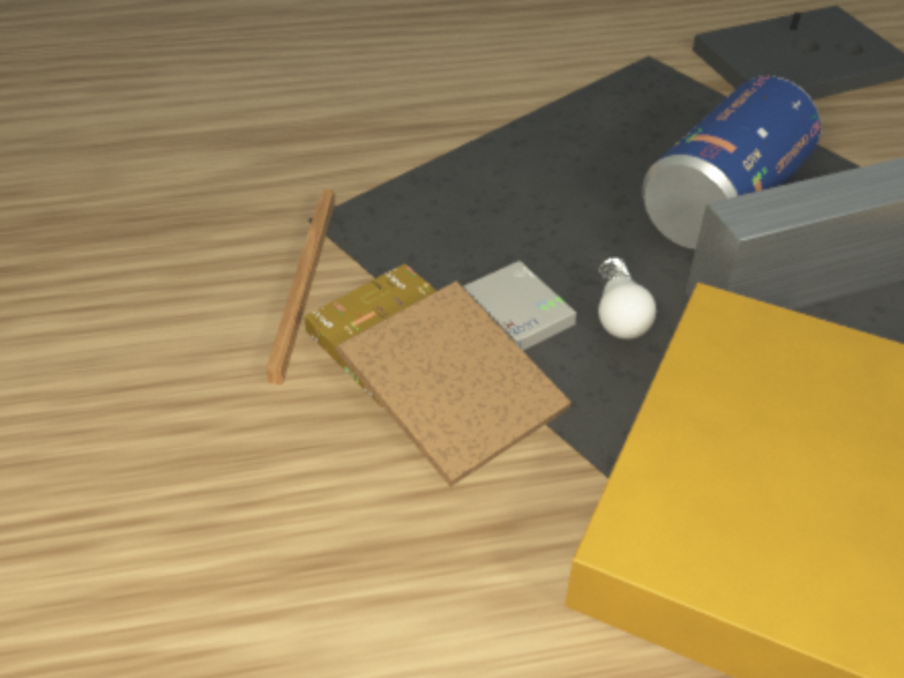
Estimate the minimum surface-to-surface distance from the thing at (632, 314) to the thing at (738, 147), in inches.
2

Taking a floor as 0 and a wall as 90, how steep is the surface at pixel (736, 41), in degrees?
0

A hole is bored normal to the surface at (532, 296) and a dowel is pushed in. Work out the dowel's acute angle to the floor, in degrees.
90

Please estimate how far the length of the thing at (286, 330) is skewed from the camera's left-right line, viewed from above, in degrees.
84

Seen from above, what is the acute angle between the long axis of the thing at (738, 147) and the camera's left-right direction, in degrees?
52

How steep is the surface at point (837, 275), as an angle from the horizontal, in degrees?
90

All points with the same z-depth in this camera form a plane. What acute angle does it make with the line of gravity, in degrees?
45

